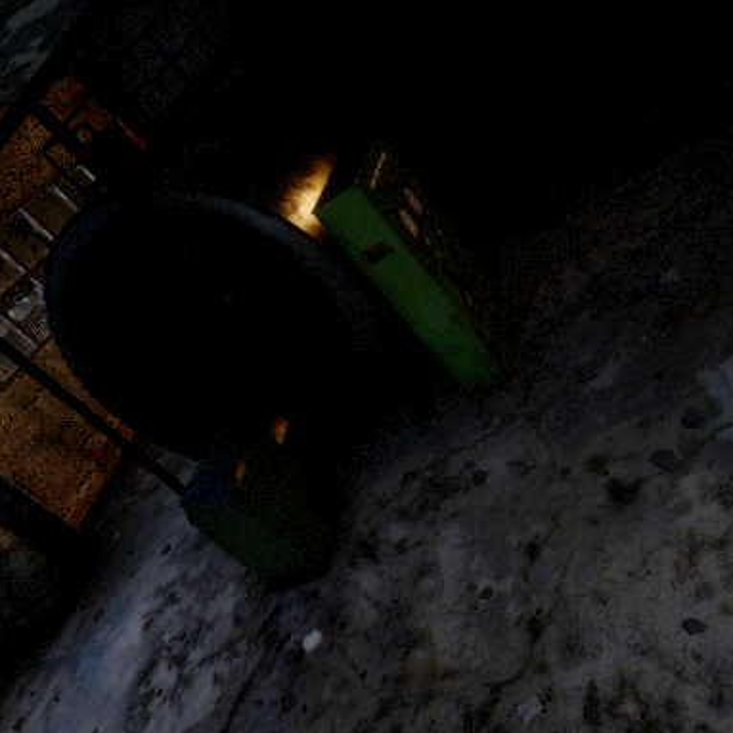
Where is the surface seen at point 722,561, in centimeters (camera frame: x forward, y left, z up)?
(359, -200, -110)

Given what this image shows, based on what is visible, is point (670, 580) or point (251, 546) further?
point (251, 546)

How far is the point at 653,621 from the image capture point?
142 inches

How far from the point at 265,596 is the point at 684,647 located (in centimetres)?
391

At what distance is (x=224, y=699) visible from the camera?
5.43 meters

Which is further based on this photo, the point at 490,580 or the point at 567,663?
the point at 490,580

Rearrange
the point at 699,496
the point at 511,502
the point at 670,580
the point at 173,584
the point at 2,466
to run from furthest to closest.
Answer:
the point at 2,466
the point at 173,584
the point at 511,502
the point at 699,496
the point at 670,580

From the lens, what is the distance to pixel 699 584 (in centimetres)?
358

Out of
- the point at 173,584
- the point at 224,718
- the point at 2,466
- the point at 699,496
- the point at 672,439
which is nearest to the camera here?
the point at 699,496

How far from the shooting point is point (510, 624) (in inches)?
164

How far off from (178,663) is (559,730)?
419 cm

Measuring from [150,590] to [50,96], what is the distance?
13.6 meters

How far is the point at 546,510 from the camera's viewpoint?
463 cm

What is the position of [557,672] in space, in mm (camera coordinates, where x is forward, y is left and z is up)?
(3741, -1125, -1814)

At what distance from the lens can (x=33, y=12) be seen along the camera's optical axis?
10605 mm

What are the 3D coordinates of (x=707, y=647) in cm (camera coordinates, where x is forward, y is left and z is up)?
(334, -177, -147)

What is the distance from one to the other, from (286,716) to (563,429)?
3168 mm

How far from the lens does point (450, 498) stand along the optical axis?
538cm

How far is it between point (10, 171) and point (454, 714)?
47.3 ft

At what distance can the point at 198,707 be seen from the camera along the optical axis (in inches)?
220

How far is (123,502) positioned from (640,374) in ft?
29.3

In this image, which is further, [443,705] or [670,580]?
[443,705]

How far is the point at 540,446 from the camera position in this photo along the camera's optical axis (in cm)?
512
